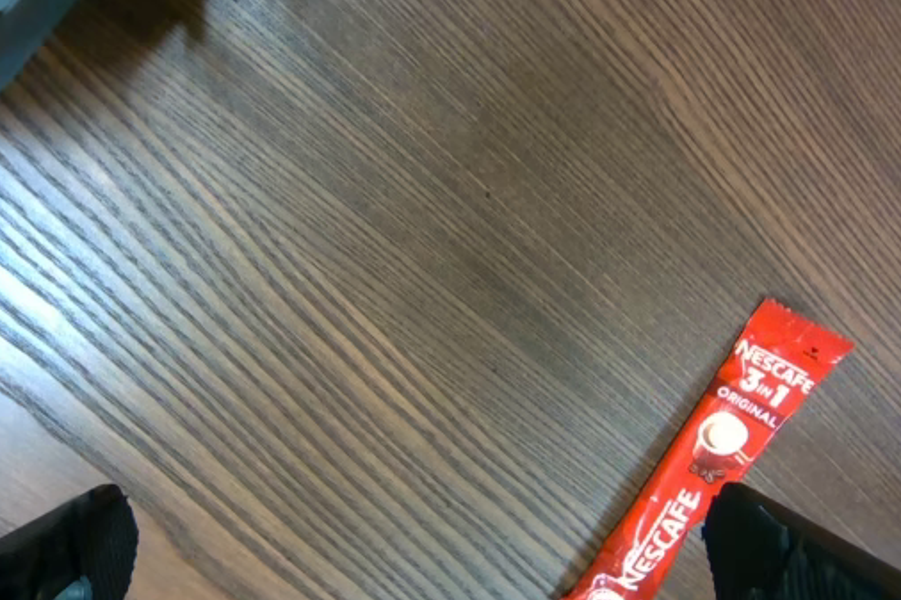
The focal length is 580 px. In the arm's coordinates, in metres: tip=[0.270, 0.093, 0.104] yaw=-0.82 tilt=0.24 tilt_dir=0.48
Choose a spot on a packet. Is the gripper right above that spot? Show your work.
Packet: pixel (787, 351)
Going straight down, the gripper lands at: (400, 331)
Gap right in the picture ≈ 0.145 m
Gap up in the picture ≈ -0.006 m
Picture right, in the arm's axes = (cos(yaw), sin(yaw)) = (cos(-0.82), sin(-0.82)) = (0.682, -0.731)
Picture up, in the arm's axes = (-sin(yaw), cos(yaw)) = (0.731, 0.682)
Move = gap right × picture right + gap up × picture up = 0.145 × (0.682, -0.731) + (-0.006) × (0.731, 0.682) = (0.095, -0.110) m
Goal = tip + move = (0.270, 0.093) + (0.095, -0.110) = (0.365, -0.017) m
Length of the move = √(0.095² + (-0.110)²) = 0.145 m
Lined up (within 0.02 m)? 0.145 ≥ 0.02, so no
